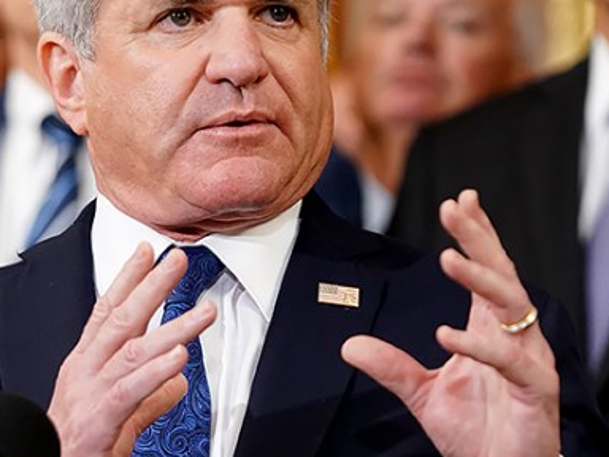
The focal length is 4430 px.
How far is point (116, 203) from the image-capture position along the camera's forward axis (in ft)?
17.8

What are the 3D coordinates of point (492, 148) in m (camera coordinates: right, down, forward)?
(0.36, -0.15, 8.50)

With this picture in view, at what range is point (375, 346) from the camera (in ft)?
15.3

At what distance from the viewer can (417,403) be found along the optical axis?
15.6 feet

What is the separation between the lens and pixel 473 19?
11.0 m

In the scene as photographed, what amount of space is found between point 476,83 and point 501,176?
2.50 metres

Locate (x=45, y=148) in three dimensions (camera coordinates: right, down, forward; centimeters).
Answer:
(-53, -17, 911)

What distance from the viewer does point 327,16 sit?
18.1 feet

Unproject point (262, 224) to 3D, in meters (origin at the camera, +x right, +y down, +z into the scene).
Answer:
(-0.05, 0.00, 5.38)

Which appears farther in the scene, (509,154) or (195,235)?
(509,154)

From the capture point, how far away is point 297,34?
5321 mm

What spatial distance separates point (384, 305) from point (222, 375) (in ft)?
0.78

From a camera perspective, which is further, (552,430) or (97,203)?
(97,203)

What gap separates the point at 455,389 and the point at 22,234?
13.9 ft

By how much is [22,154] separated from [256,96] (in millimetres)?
4071

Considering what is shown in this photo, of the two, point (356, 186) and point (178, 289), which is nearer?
point (178, 289)

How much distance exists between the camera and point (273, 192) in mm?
5200

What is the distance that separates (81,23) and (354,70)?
633 centimetres

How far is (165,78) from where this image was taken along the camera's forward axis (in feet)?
17.2

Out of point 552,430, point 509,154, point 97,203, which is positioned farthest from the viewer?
point 509,154

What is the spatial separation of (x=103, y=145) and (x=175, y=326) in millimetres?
921

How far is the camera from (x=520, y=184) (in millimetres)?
8269

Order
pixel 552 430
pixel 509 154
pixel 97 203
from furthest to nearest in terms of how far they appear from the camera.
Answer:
1. pixel 509 154
2. pixel 97 203
3. pixel 552 430
